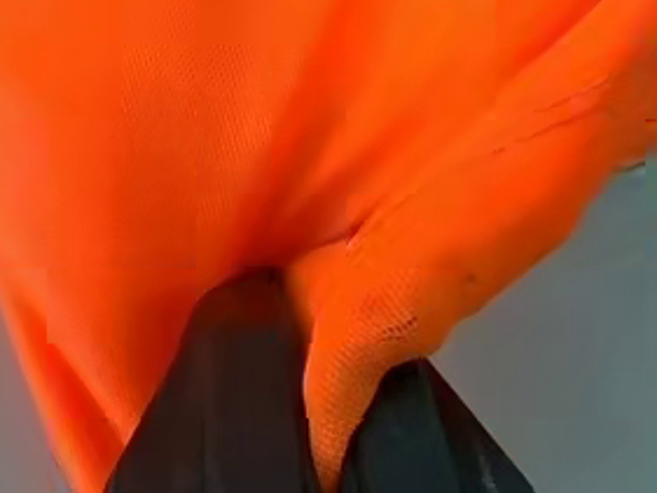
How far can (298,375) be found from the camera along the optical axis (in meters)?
0.072

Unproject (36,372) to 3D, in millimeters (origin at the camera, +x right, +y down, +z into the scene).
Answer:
(-31, 13, 94)

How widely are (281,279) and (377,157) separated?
18mm

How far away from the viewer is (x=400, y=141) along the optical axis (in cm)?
9.3

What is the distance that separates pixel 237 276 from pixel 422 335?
0.020 meters

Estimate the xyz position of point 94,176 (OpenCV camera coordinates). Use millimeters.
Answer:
(-24, -7, 91)

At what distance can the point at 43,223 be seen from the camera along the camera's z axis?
89 mm

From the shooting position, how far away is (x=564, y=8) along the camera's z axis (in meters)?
0.101

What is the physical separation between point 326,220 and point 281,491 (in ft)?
0.113

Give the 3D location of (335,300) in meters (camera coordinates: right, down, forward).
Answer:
(0.000, 0.004, 0.073)

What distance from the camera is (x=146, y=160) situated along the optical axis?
0.300ft

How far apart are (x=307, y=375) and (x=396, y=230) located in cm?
1.4

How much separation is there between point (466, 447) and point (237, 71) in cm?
4.7

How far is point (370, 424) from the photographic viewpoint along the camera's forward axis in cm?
6.8

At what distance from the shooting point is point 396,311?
0.235 feet

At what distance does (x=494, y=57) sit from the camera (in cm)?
9.7

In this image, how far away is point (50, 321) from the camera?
0.091 meters

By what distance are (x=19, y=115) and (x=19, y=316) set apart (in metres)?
0.021
